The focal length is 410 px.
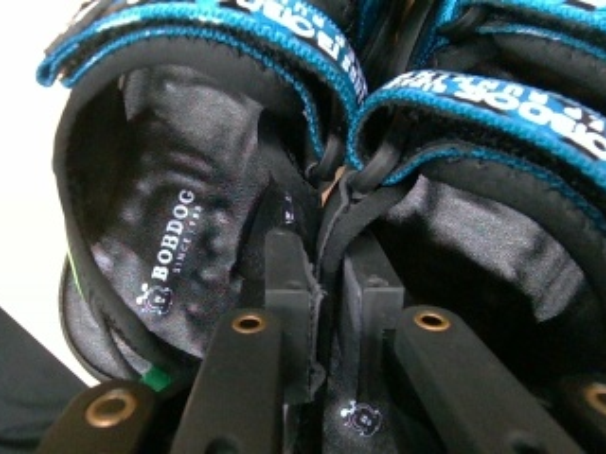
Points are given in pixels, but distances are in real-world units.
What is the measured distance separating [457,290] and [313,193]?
0.058m

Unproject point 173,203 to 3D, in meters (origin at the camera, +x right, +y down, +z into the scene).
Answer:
(-0.048, -0.009, 0.149)

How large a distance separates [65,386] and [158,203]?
0.196 metres

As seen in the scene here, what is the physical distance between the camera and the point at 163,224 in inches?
5.85

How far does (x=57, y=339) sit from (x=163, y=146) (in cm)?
10.8

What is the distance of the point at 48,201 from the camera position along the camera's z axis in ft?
0.604

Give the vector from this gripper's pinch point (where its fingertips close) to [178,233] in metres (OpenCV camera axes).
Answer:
(-0.049, -0.006, 0.036)

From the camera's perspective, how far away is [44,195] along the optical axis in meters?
0.184

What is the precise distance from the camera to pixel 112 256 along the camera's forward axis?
0.494ft

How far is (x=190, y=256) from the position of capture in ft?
0.491

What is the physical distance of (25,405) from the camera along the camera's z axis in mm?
266

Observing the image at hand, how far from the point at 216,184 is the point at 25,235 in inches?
4.22

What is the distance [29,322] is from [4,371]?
122 mm

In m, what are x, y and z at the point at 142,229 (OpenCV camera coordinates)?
(-0.059, 0.001, 0.148)

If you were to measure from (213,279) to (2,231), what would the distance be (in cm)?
11.7

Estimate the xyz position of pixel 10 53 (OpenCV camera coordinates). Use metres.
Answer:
(-0.140, -0.083, 0.188)

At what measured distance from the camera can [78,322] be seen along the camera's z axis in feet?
0.525

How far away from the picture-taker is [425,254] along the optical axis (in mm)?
127

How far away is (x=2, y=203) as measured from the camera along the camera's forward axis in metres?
0.187
